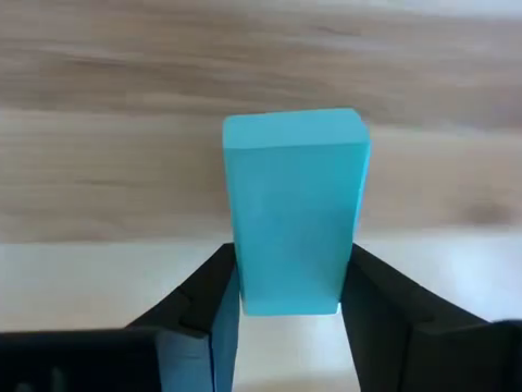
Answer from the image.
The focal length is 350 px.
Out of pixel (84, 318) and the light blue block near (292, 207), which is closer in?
light blue block near (292, 207)
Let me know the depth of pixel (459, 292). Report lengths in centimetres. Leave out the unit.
17.3
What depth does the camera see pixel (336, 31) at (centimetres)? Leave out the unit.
9.9
